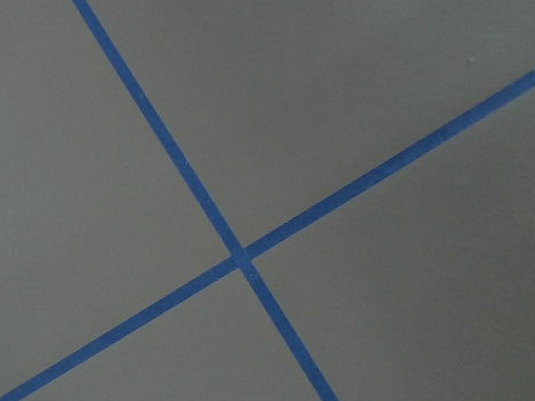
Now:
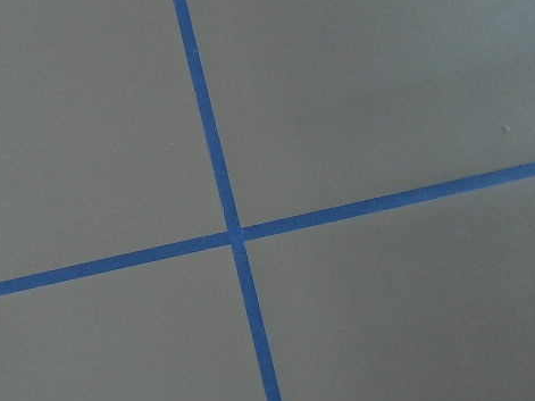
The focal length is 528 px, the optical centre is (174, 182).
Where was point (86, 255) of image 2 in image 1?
[111, 321]
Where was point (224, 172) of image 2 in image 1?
[209, 200]
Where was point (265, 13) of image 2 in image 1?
[195, 33]
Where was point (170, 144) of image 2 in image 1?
[151, 191]
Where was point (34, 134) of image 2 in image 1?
[26, 225]
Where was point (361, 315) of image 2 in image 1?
[387, 294]
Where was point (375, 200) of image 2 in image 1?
[363, 177]
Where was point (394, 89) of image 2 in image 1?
[345, 61]
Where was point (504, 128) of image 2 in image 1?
[469, 60]
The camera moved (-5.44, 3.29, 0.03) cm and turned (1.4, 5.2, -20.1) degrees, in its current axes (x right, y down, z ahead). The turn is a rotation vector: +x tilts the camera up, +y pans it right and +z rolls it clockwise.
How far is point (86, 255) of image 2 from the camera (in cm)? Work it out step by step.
Match in image 1: (111, 321)
Lens distortion: small
Corrected for the turn = (111, 321) rotated by (-1.4, -5.2, 20.1) degrees = (14, 298)
Shift in x = 14 - 86 = -72 px
Pixels from centre = 14 - 174 = -160 px
Depth = (focal length × move right - pixels from centre × move ahead) / shift = (528 × (-5.44) - (-160) × 0.03) / (-72) = (-2872.32 - (-4.8)) / (-72) = -2867.52 / (-72) = 39.8 cm
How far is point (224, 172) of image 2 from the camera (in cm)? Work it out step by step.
Match in image 1: (209, 200)
Lens distortion: small
Corrected for the turn = (209, 200) rotated by (-1.4, -5.2, 20.1) degrees = (151, 215)
Shift in x = 151 - 224 = -73 px
Pixels from centre = 151 - 174 = -23 px
Depth = (focal length × move right - pixels from centre × move ahead) / shift = (528 × (-5.44) - (-23) × 0.03) / (-73) = (-2872.32 - (-0.69)) / (-73) = -2871.63 / (-73) = 39.3 cm
